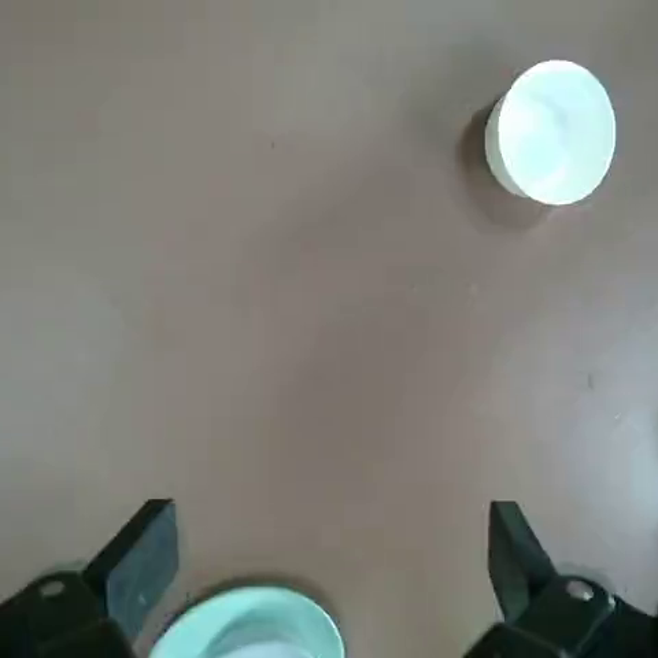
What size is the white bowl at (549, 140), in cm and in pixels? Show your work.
True span ≈ 11.7 cm
Edge pixels: (531, 197), (574, 63)
Span in pixels = √((574 − 531)² + (197 − 63)²) = 141 px
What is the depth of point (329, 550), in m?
0.51
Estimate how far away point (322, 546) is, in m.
0.51
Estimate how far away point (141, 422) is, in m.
0.44
